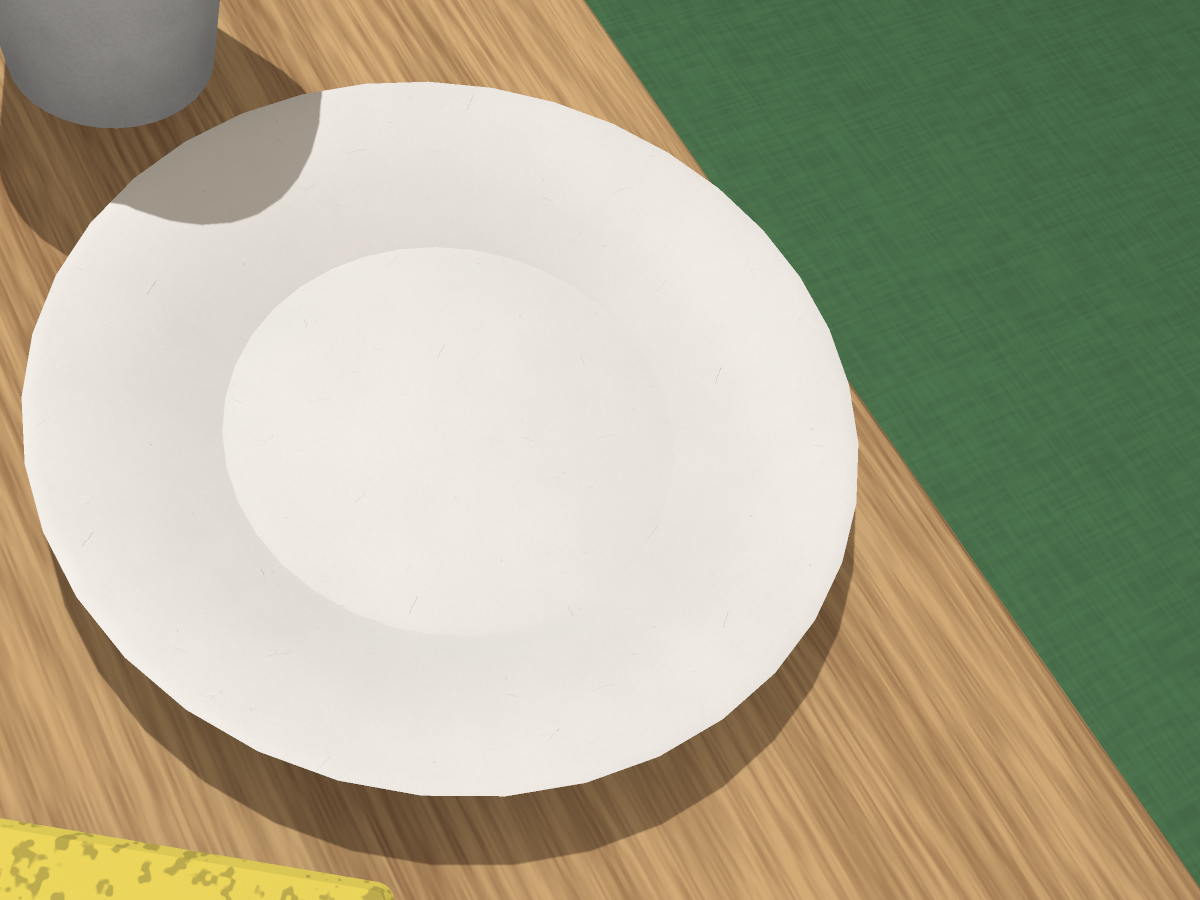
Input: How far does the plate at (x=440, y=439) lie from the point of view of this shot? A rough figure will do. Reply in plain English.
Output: I'd estimate 13 inches.
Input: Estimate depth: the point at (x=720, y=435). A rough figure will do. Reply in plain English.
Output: About 13 inches from the camera.
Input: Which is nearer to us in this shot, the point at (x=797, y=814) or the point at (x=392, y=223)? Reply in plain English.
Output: The point at (x=797, y=814) is nearer the lens.
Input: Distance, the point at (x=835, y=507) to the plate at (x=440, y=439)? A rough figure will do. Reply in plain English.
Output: Roughly 3 inches in a straight line.
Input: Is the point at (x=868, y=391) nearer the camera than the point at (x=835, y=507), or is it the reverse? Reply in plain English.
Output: The point at (x=835, y=507).
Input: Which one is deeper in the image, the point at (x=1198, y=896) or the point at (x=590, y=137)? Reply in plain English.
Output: The point at (x=590, y=137), it's more distant.
